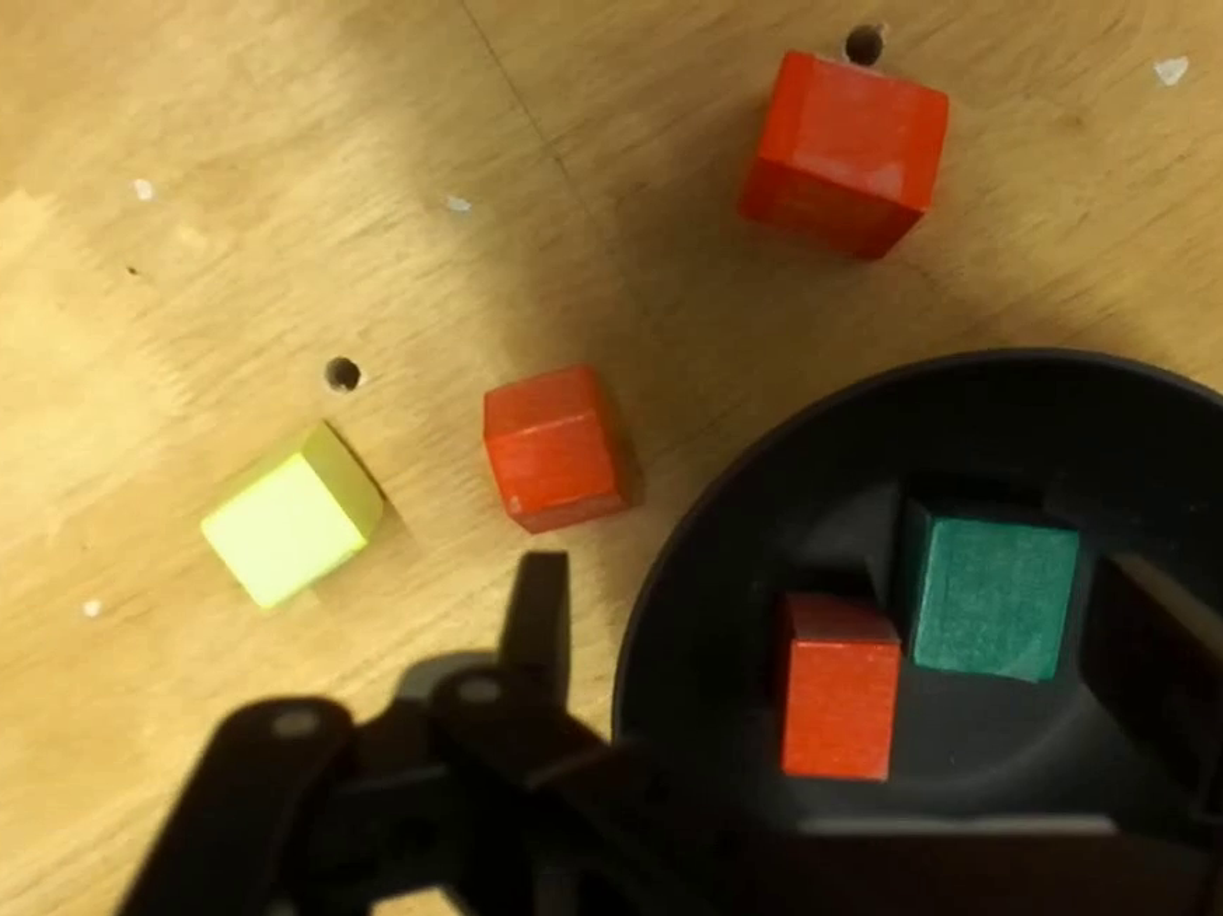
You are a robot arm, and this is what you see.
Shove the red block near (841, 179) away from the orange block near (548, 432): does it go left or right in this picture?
right
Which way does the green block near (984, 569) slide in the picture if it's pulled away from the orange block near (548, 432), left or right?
right
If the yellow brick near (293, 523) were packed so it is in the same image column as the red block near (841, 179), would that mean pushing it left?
no
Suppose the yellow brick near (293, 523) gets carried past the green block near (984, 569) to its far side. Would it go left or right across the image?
right
